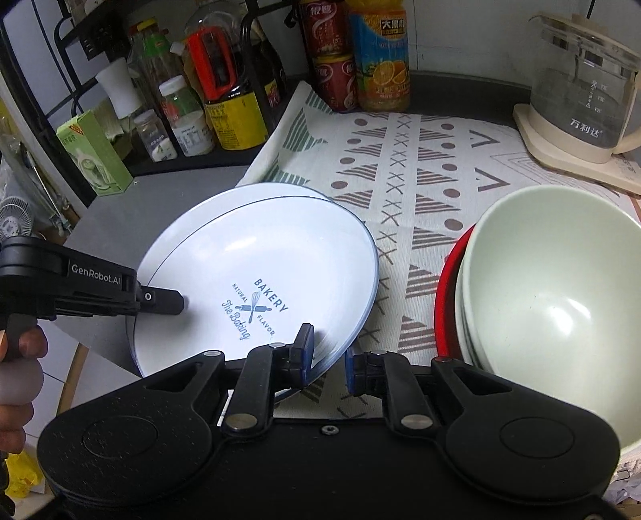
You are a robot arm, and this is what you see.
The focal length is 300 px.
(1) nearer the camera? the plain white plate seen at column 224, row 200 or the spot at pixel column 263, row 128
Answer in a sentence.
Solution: That would be the plain white plate seen at column 224, row 200.
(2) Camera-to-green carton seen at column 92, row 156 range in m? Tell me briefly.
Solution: Depth: 0.351 m.
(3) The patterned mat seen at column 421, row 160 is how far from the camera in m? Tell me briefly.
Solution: Approximately 0.322 m.
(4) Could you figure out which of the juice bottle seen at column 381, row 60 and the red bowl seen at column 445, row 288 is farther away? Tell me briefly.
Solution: The farther one is the juice bottle.
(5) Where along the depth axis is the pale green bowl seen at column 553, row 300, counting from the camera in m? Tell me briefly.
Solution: Roughly 0.164 m from the viewpoint.
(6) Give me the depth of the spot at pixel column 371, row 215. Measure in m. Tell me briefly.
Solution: Roughly 0.281 m.
